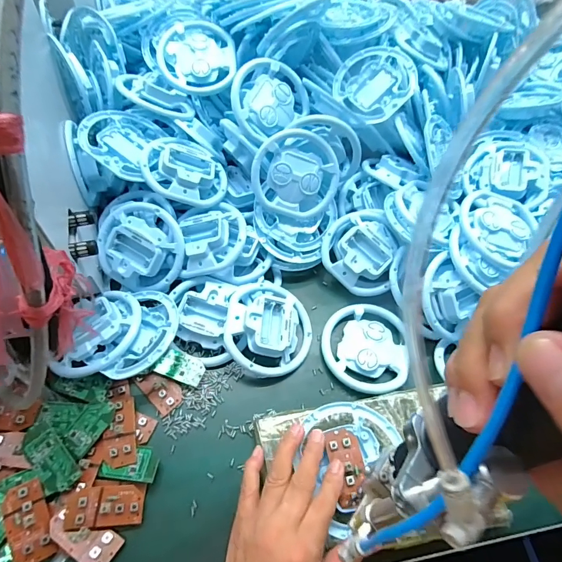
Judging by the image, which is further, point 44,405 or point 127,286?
point 127,286

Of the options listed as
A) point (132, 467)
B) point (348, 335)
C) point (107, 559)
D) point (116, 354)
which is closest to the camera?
point (107, 559)

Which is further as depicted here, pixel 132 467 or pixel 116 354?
pixel 116 354

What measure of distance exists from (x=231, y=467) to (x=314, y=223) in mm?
295

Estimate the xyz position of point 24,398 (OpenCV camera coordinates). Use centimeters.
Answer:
(-24.2, 11.1, 35.8)

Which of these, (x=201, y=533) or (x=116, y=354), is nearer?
(x=201, y=533)

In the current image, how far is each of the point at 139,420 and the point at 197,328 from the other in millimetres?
105

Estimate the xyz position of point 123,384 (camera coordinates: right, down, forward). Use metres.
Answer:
(-0.164, 0.108, 0.394)

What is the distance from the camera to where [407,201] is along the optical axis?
462 millimetres

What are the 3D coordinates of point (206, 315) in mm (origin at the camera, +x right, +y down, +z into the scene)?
(-83, 38, 417)

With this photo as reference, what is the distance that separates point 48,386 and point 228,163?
1.136ft

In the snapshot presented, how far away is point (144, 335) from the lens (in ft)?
1.329

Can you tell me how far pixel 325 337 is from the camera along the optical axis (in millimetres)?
432

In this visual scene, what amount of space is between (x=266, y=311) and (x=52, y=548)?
0.275 m

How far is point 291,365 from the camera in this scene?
414 millimetres

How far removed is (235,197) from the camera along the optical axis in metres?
0.489

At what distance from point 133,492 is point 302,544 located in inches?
6.31

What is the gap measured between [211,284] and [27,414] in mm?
216

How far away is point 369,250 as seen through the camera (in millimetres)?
457

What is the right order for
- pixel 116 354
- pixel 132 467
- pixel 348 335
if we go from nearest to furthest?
pixel 132 467, pixel 116 354, pixel 348 335

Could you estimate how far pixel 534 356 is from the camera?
10.2 cm

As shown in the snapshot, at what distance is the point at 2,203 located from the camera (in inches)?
5.71

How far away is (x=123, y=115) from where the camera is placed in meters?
0.466
